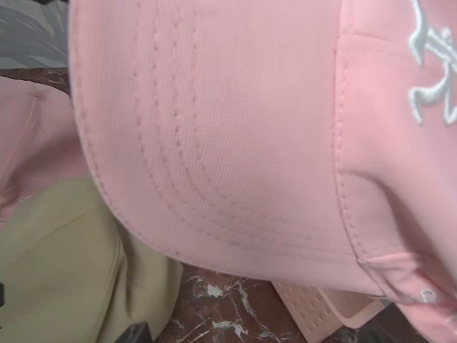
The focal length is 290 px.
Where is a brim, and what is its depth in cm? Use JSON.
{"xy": [206, 3], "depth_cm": 8.0}
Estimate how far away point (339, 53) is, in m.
0.09
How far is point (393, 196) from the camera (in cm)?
9.3
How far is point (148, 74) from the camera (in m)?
0.08
